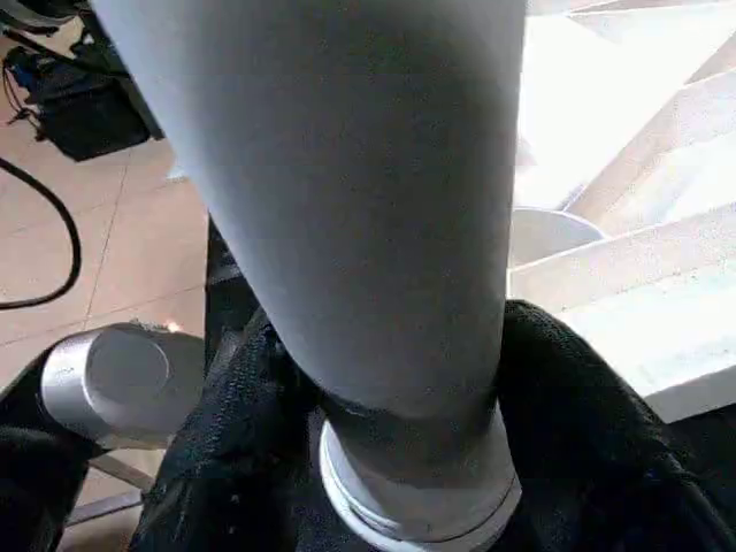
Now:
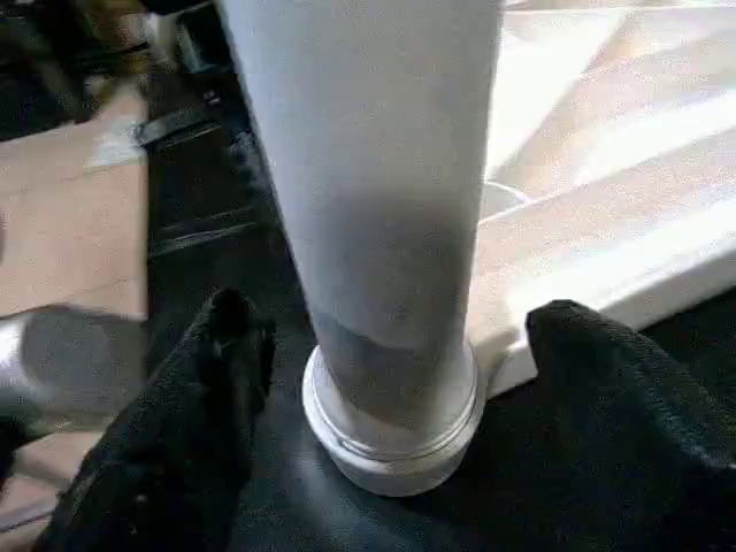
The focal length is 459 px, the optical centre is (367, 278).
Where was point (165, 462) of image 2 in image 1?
on the gripper
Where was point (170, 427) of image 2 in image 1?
on the gripper
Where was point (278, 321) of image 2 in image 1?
hidden
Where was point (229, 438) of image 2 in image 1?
on the gripper
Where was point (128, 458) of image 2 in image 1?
on the gripper
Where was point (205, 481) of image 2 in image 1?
on the gripper
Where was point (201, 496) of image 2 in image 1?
on the gripper
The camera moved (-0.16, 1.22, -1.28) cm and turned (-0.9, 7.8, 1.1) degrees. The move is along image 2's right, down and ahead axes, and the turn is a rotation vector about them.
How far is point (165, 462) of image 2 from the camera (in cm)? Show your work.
Match in image 1: it moves with the camera, so can't triangulate
Estimated depth ≈ 6.2 cm
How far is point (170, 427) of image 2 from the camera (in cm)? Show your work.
Match in image 1: it moves with the camera, so can't triangulate
Estimated depth ≈ 6.4 cm
